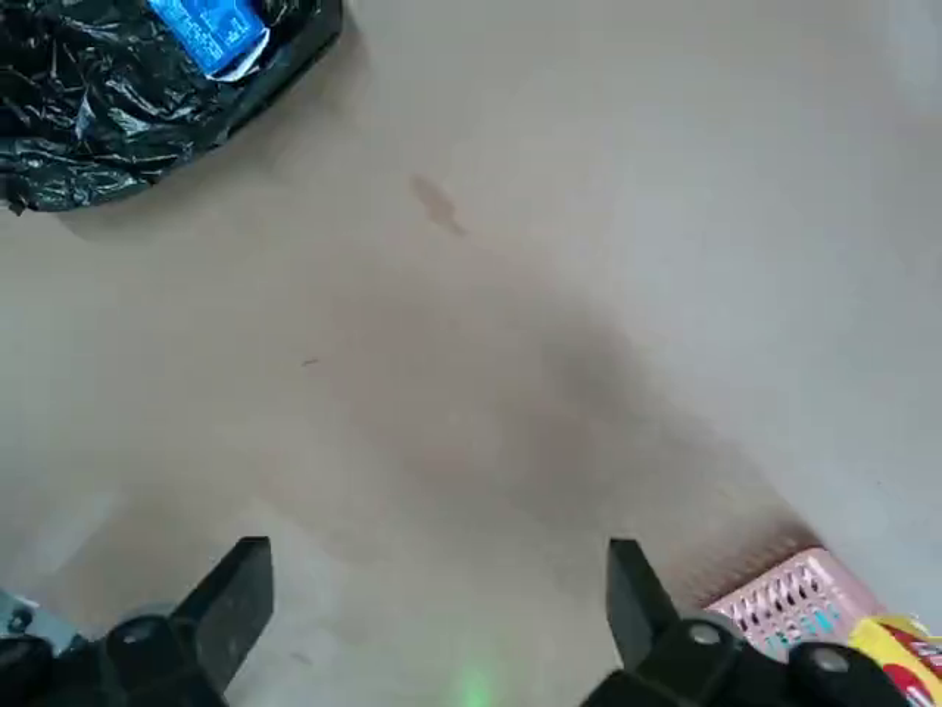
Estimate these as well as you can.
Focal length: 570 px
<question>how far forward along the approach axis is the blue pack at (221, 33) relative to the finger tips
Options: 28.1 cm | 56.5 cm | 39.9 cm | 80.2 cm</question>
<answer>28.1 cm</answer>
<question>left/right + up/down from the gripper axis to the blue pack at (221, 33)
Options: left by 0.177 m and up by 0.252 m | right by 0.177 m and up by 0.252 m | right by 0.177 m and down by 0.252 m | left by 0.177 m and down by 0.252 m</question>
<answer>left by 0.177 m and up by 0.252 m</answer>
